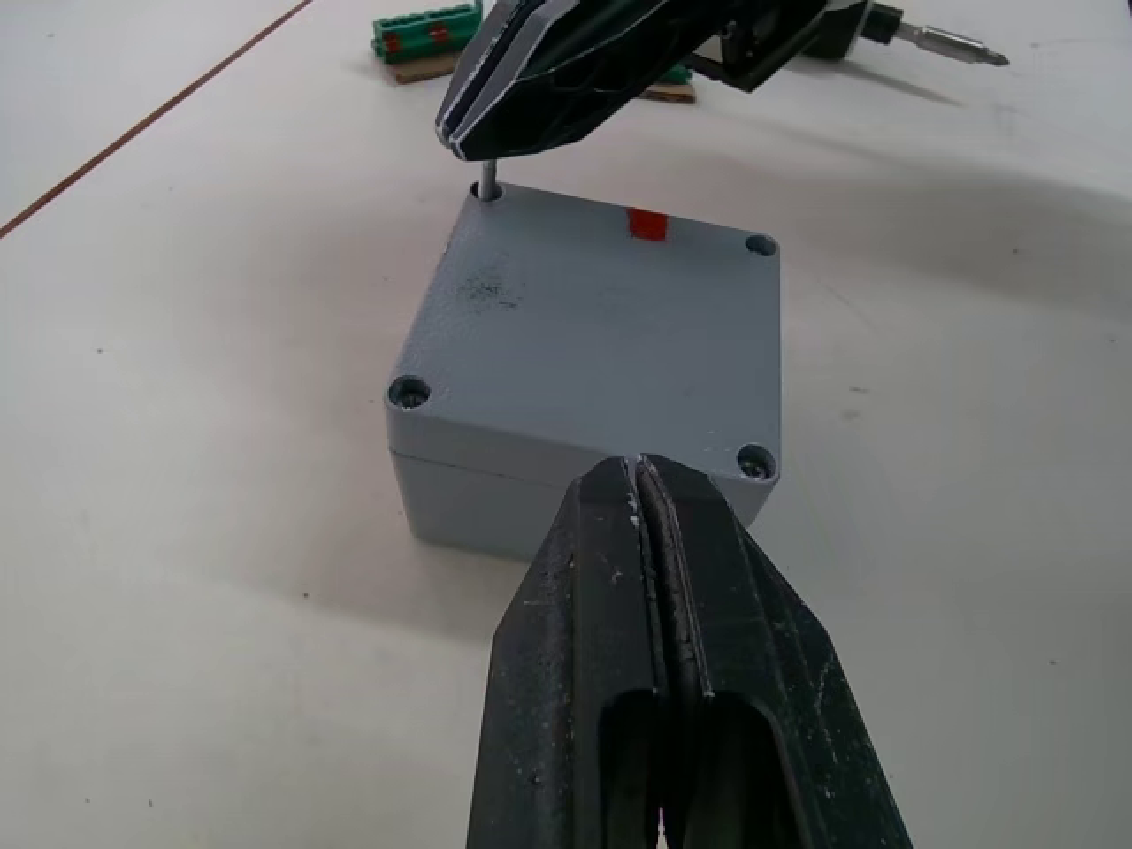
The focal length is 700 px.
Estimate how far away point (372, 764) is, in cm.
14.2
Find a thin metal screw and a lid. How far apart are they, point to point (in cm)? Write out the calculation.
Thin metal screw: pixel (483, 183), depth ≈ 15.9 cm
Lid: pixel (591, 328), depth ≈ 14.5 cm
Offset across the image ≈ 4.2 cm
Depth offset = 15.9 - 14.5 = 1.4 cm
Distance = √(offset across the image² + depth offset²) = √(4.2² + 1.4²) = 4.4 cm
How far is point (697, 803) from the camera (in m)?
0.061
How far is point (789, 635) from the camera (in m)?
0.063
